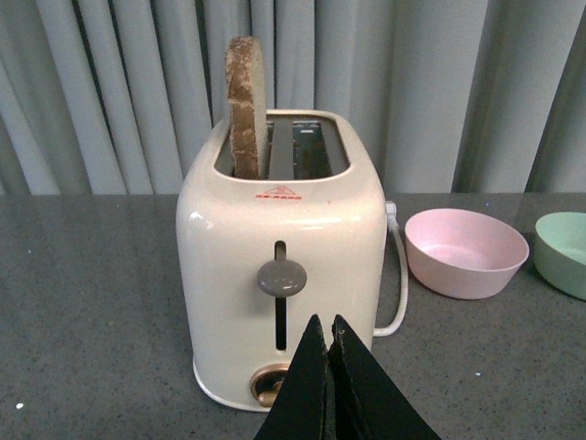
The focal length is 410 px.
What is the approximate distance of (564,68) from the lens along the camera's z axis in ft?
1.80

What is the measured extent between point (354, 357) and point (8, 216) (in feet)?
1.97

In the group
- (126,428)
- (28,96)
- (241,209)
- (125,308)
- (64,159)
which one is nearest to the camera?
(241,209)

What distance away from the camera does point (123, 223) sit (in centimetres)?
51.9

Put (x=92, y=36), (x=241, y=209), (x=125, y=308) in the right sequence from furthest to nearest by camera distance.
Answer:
(x=92, y=36) → (x=125, y=308) → (x=241, y=209)

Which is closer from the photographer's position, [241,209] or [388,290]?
[241,209]

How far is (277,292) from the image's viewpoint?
0.18m

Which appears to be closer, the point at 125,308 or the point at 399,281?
the point at 125,308

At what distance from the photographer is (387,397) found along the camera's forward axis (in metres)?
0.07

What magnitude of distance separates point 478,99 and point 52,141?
1.961 feet

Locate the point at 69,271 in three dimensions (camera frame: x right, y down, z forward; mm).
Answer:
(-240, 55, 427)

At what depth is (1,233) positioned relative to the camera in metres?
0.49

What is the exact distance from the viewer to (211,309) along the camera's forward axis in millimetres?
231

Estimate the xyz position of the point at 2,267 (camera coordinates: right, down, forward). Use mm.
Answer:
(-317, 52, 431)

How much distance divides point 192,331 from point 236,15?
37.5 centimetres

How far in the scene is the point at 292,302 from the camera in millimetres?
222

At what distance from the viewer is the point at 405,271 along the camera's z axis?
16.73 inches

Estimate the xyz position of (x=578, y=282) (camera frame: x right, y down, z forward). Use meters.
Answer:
(0.271, 0.059, 0.389)

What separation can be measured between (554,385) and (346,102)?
0.38 metres

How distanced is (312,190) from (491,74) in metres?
0.45

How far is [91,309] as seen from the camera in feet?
1.22

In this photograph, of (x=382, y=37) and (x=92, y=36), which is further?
(x=382, y=37)

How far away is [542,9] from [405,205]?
275mm
